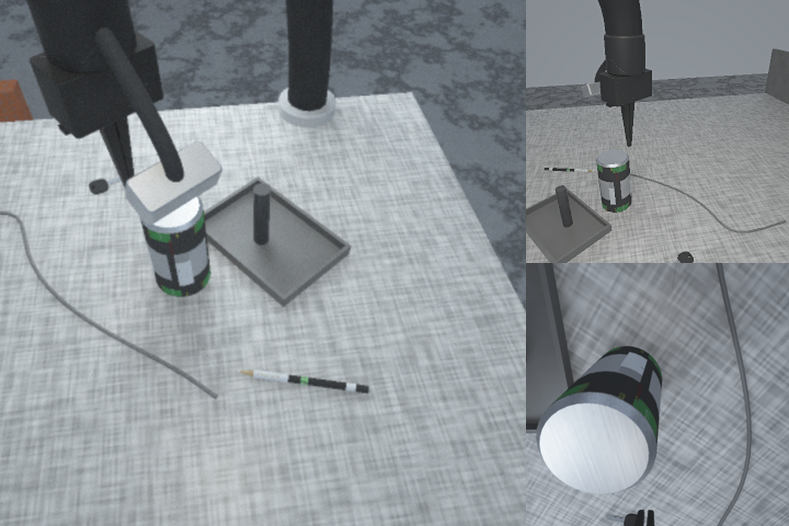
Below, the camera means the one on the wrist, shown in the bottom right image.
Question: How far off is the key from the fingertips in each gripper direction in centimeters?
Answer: 4.4 to the left, then 18.0 down, then 13.4 forward

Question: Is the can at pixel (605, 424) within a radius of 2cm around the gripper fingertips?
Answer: No

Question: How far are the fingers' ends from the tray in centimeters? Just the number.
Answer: 19.4

